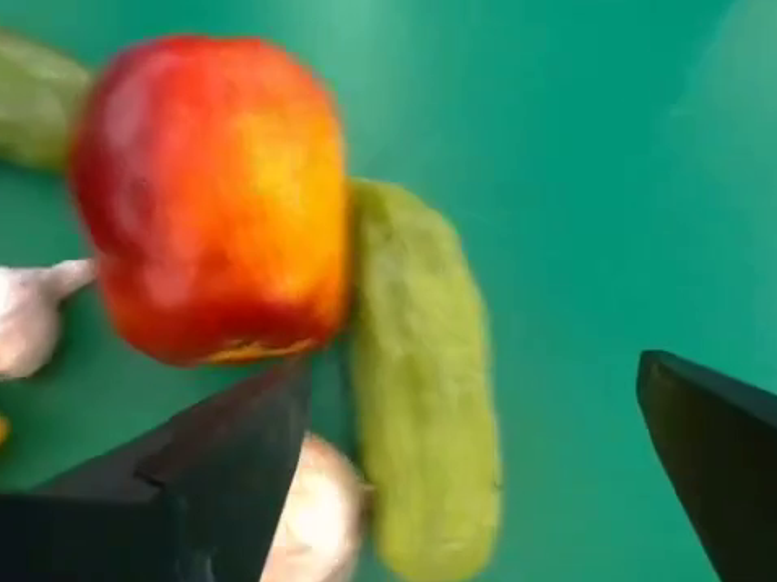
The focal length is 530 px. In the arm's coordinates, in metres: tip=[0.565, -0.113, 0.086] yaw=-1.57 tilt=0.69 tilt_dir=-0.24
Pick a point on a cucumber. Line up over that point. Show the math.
Cucumber: at (428, 433)
Going straight down, the gripper lands at: (416, 406)
Gap right in the picture ≈ 0.004 m
Gap up in the picture ≈ -0.007 m
Picture right, in the arm's axes = (cos(yaw), sin(yaw)) = (cos(-1.57), sin(-1.57)) = (0.001, -1.000)
Picture up, in the arm's axes = (-sin(yaw), cos(yaw)) = (1.000, 0.001)
Move = gap right × picture right + gap up × picture up = 0.004 × (0.001, -1.000) + (-0.007) × (1.000, 0.001) = (-0.007, -0.004) m
New position = tip + move = (0.565, -0.113) + (-0.007, -0.004) = (0.558, -0.117) m
Length of the move = √((-0.007)² + (-0.004)²) = 0.008 m
Already lined up (within 0.02 m)? 0.008 < 0.02, so yes
